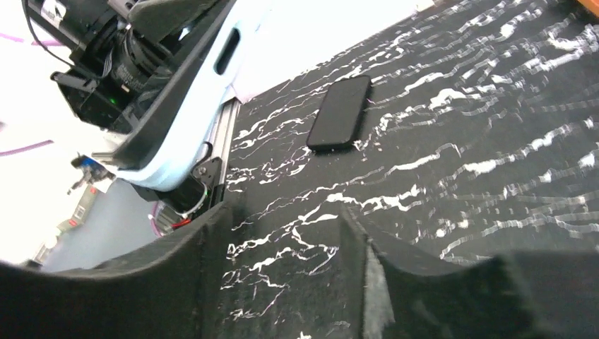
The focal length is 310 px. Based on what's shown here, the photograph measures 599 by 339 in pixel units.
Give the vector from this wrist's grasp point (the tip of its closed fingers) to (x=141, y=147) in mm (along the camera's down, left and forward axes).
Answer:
(-26, 42, -53)

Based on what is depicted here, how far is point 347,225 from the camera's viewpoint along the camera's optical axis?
0.388 ft

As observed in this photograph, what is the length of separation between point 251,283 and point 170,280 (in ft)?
0.98

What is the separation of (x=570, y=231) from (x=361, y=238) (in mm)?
241

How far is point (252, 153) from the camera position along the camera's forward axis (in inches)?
20.95

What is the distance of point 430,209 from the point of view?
306 mm

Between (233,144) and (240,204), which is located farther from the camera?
(233,144)

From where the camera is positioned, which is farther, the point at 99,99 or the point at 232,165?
the point at 232,165

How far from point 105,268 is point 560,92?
16.43 inches

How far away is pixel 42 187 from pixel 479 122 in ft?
3.92

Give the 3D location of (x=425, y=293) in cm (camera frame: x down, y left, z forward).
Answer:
(1.9, -2.0, 4.9)

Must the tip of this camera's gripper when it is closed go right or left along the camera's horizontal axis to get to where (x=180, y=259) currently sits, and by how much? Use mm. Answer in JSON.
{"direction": "left", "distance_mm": 25}

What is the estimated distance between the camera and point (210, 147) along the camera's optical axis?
61.6 cm

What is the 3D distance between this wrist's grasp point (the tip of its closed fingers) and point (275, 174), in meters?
0.32

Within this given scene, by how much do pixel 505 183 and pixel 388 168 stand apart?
0.12 metres

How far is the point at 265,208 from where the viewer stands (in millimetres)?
428

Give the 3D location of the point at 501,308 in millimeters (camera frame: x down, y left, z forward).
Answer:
(16, -24, 36)

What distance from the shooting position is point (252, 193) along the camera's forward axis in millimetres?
462

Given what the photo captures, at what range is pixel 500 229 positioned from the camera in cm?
26.3

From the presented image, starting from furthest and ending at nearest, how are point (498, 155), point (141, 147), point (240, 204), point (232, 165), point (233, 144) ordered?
point (233, 144)
point (232, 165)
point (240, 204)
point (498, 155)
point (141, 147)

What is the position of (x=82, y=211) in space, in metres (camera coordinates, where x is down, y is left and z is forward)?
(0.092, 0.515, 0.719)

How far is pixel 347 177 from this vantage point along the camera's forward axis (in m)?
0.39

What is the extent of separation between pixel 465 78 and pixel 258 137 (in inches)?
13.23

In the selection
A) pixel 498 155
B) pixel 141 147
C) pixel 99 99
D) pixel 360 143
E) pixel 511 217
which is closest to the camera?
pixel 141 147

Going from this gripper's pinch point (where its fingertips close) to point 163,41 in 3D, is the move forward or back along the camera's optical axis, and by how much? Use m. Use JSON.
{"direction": "forward", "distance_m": 0.038}

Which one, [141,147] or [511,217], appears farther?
[511,217]

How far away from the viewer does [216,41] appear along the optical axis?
106mm
